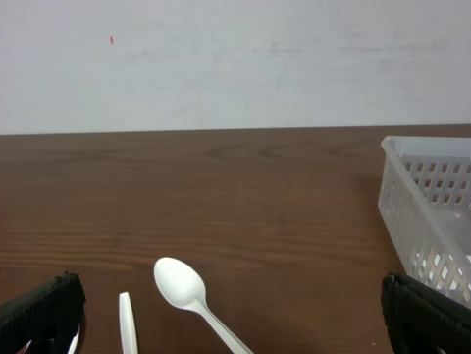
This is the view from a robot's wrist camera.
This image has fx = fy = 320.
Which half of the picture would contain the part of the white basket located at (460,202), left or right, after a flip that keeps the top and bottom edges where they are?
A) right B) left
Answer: B) left
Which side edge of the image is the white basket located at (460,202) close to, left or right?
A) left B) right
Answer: B) right
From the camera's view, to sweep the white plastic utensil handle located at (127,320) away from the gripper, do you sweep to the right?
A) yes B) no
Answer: B) no
